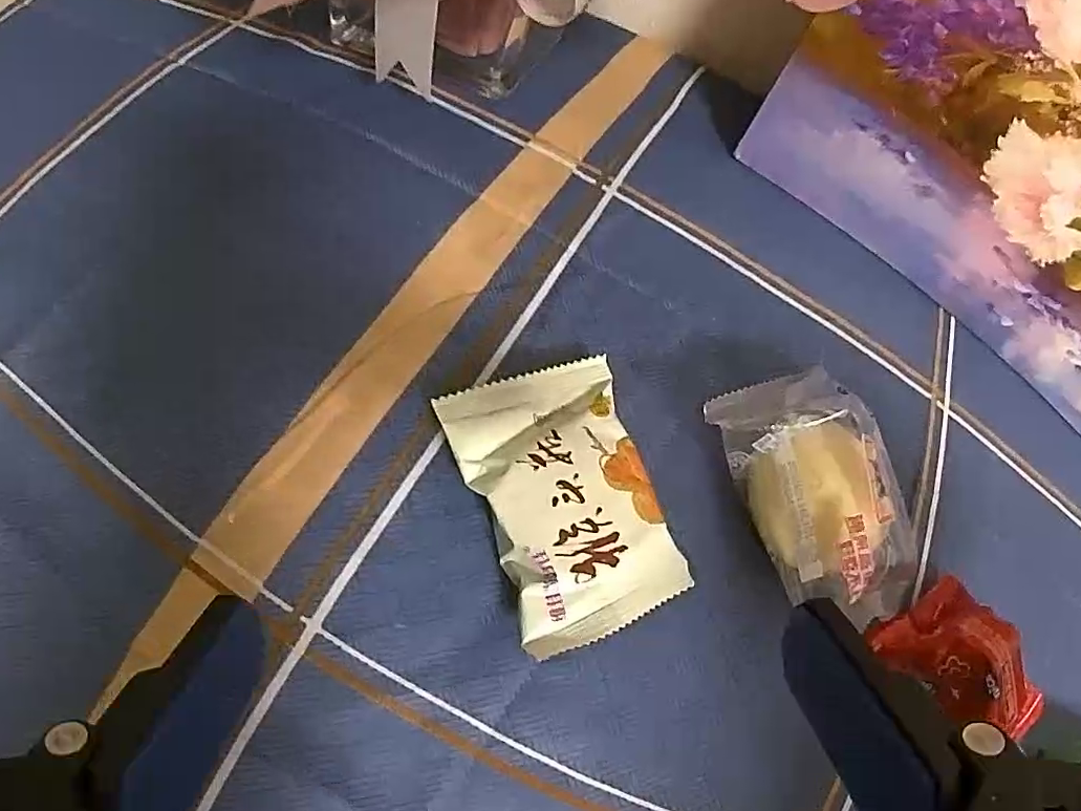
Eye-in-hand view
Counting items across the picture from one side, which side, left or right, should you count from for the red packet at pixel (950, 641) to be counted before the cream packet at pixel (588, 551)?

Right

Sorting the flower painting at pixel (1014, 72) and the red packet at pixel (950, 641) by pixel row counted from the top, smallest first, which ends up first in the list: the flower painting at pixel (1014, 72) or the red packet at pixel (950, 641)?

The flower painting

To bring the cream packet at pixel (588, 551) horizontally closer to the flower painting at pixel (1014, 72), is moving it rightward in the image the wrong way?

No

Tearing strips off a print of this image starting at its top, which of the red packet at pixel (950, 641) or the flower painting at pixel (1014, 72) is torn away first?

The flower painting

